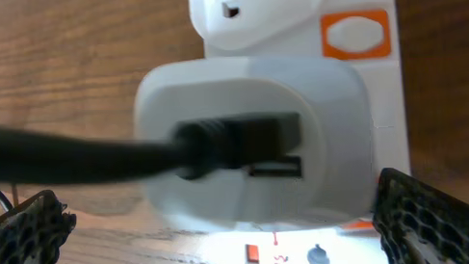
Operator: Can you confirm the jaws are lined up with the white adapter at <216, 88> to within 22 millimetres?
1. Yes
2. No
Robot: 2.
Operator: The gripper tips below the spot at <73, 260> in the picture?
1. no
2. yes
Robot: 1.
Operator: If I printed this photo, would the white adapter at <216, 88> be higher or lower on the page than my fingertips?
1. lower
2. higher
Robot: 2.
